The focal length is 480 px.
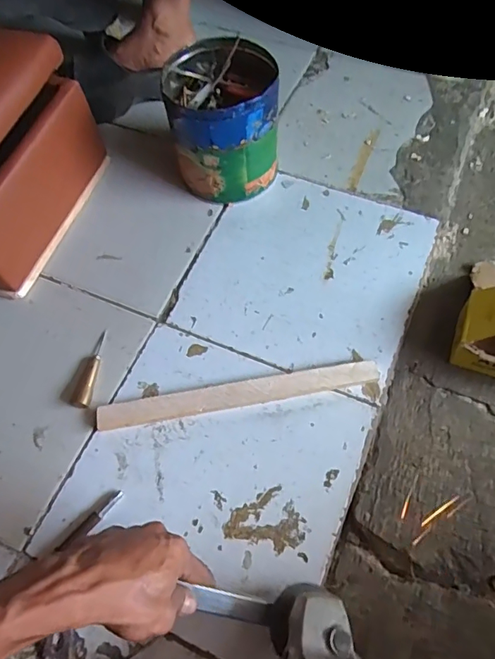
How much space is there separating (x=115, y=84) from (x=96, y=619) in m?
0.744

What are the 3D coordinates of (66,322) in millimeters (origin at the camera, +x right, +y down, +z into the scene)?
(-236, -10, 622)

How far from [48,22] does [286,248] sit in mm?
511

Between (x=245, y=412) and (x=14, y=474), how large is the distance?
0.267m

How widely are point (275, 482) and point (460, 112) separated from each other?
0.649 m

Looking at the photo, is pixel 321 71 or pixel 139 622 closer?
pixel 139 622

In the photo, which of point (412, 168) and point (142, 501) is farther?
point (412, 168)

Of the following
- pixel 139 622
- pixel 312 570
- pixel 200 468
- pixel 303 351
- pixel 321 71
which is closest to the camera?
pixel 139 622

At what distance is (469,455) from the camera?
53.1 cm

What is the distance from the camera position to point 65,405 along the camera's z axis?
0.568 meters

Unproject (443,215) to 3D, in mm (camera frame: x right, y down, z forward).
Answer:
(278, -163, 678)

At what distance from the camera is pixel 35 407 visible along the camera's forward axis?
0.569m

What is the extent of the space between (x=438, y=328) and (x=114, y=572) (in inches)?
18.31

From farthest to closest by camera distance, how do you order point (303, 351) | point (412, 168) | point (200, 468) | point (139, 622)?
point (412, 168) > point (303, 351) > point (200, 468) > point (139, 622)

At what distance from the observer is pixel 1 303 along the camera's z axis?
639mm

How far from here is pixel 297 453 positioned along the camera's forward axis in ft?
1.743

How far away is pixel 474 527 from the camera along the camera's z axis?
497 mm

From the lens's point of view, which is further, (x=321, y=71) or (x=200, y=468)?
(x=321, y=71)

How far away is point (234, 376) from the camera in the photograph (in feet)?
1.894

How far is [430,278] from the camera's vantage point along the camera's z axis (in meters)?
0.643

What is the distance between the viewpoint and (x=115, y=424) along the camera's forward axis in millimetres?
550

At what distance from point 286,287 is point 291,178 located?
0.194 meters

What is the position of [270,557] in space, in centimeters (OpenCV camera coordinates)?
(2.3, 23.3, 48.4)
